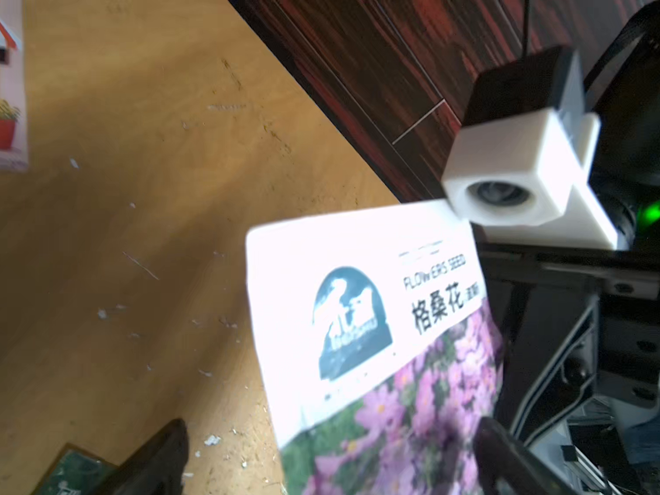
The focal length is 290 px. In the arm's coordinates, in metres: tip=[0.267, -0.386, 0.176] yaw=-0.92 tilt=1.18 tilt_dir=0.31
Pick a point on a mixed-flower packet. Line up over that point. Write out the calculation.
Mixed-flower packet: at (377, 337)
Where the gripper would land: (325, 431)
Error right in the image ≈ -0.007 m (measured in the arm's xy plane; from this camera angle, the point appears right of the landing spot)
Error up in the image ≈ 0.019 m
Image right, in the arm's axes = (cos(yaw), sin(yaw)) = (cos(-0.92), sin(-0.92)) = (0.606, -0.796)
Image up, in the arm's axes = (-sin(yaw), cos(yaw)) = (0.796, 0.606)
Move = error right * image right + error up * image up = -0.007 * (0.606, -0.796) + 0.019 * (0.796, 0.606) = (0.011, 0.017) m
Goal = tip + move = (0.267, -0.386) + (0.011, 0.017) = (0.278, -0.369) m
Distance to move = sqrt(0.011^2 + 0.017^2) = 0.02025 m
Lined up to begin with (within 0.02 m)? 0.02025 >= 0.02, so no
